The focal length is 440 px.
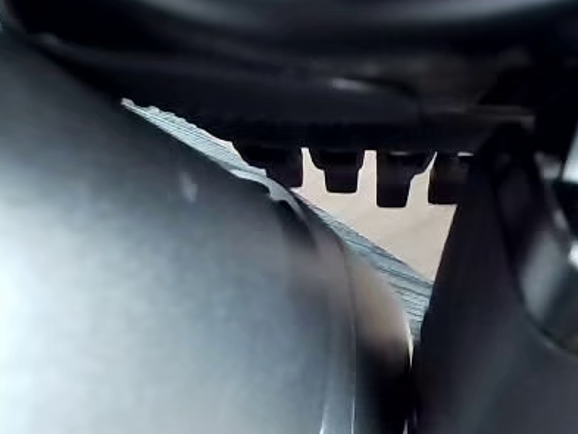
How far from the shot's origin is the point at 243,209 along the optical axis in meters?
0.072

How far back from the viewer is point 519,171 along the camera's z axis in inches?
1.87

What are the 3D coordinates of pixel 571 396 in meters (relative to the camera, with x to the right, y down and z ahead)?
(0.032, 0.021, 0.045)

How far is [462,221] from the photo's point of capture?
0.192 feet

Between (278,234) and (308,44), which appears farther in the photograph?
(278,234)

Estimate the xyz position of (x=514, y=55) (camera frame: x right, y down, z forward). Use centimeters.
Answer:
(2.4, -1.7, 4.3)

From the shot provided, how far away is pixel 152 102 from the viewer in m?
0.068

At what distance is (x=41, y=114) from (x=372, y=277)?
6.7 centimetres

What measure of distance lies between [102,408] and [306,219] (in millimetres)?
48

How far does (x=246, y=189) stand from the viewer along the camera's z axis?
3.04 inches

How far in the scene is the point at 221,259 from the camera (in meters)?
0.064

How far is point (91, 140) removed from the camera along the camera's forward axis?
0.196 feet

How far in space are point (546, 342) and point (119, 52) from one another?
0.058 meters

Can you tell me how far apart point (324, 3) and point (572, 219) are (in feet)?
0.111

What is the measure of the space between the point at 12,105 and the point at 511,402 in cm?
6.8

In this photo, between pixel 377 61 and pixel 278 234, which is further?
pixel 278 234

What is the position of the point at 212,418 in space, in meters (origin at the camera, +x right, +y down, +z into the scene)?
(-0.009, 0.025, 0.057)

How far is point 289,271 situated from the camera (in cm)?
7.3

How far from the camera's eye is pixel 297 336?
69 millimetres

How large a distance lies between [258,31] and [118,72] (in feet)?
0.070
